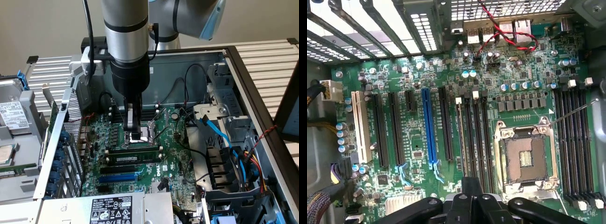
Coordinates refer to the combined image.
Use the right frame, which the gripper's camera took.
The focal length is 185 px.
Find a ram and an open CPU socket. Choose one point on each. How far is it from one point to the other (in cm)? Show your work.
Ram: at (462, 140), depth: about 23.0 cm
Open CPU socket: at (524, 158), depth: about 23.2 cm
Offset in the image plane: about 8.2 cm
Depth offset = 23.2 - 23.0 = 0.2 cm
Total distance = sqrt(offset in the image plane^2 + depth offset^2) = sqrt(8.2^2 + 0.2^2) = 8.2 cm
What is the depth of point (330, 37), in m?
0.158
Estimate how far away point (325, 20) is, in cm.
13.2
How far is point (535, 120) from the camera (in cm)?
23.2
